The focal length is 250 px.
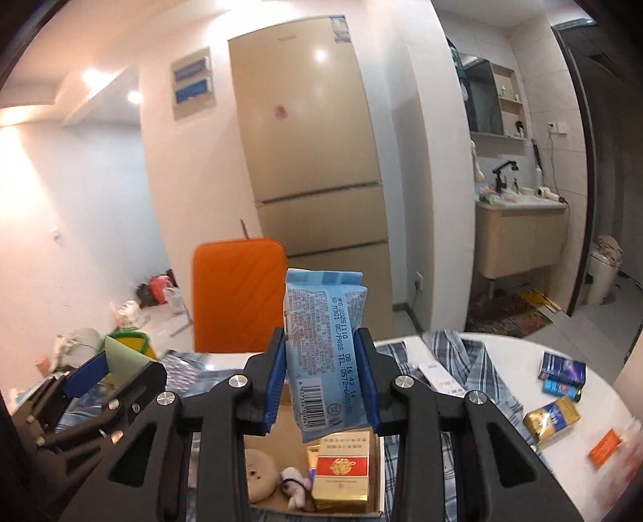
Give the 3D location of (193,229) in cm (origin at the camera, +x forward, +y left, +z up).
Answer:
(150.8, 87.3, 28.6)

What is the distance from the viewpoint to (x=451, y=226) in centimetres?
104.9

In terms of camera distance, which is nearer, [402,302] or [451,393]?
[451,393]

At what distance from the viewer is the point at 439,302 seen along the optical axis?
1218 mm

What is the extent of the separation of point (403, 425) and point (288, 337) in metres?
0.060

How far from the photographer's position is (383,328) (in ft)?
3.899

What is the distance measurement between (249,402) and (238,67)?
3.737ft

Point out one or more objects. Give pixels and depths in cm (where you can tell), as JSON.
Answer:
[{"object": "white table", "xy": [563, 462]}, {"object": "box", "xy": [374, 474]}, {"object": "light blue tissue pack", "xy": [326, 357], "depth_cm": 9.7}, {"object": "hair tie", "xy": [295, 488]}, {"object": "beige plush toy", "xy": [259, 474], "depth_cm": 21.2}, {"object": "blue plaid shirt", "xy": [458, 361], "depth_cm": 33.6}]

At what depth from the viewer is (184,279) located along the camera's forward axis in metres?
1.660

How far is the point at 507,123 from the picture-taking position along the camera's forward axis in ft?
3.697

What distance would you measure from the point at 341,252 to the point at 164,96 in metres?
1.631

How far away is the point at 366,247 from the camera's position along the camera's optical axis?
40.32 inches

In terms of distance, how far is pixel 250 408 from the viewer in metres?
0.067

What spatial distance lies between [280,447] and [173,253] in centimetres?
170.8

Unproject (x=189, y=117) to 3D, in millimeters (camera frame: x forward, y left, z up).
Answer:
(1205, 861, 999)

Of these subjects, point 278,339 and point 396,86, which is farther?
point 396,86

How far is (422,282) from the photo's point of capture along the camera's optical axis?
1333 mm

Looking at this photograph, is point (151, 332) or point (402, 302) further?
point (151, 332)
